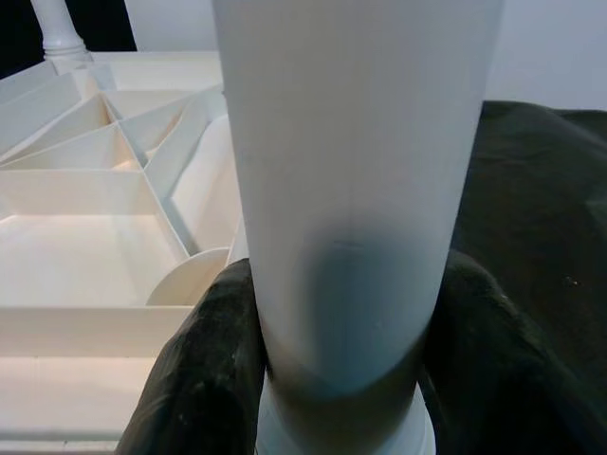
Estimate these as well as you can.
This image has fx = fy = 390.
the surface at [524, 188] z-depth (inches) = 12.2
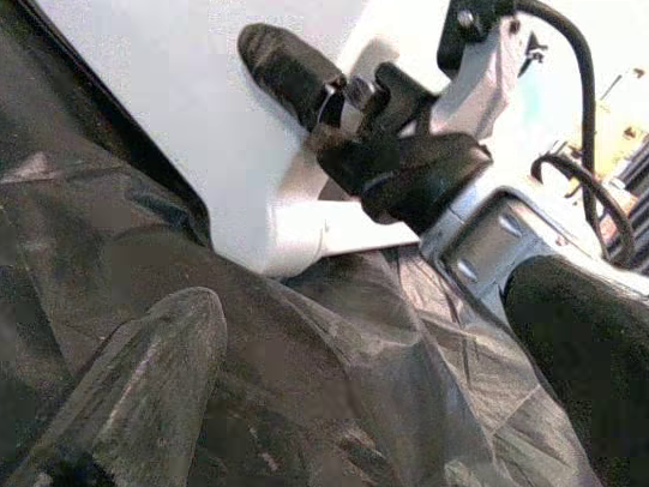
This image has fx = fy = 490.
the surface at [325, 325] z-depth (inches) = 10.7
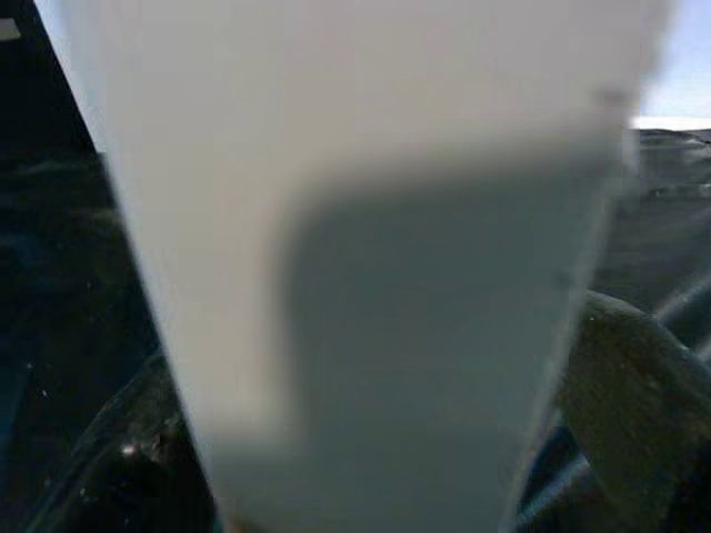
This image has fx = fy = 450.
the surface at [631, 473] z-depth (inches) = 2.6
